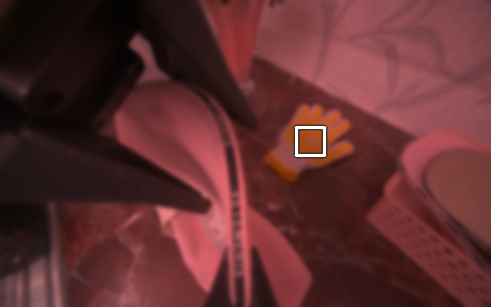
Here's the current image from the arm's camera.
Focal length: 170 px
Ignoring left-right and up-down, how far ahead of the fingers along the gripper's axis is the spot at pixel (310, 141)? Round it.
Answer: 31 cm.
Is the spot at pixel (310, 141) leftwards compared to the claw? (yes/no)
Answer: No.
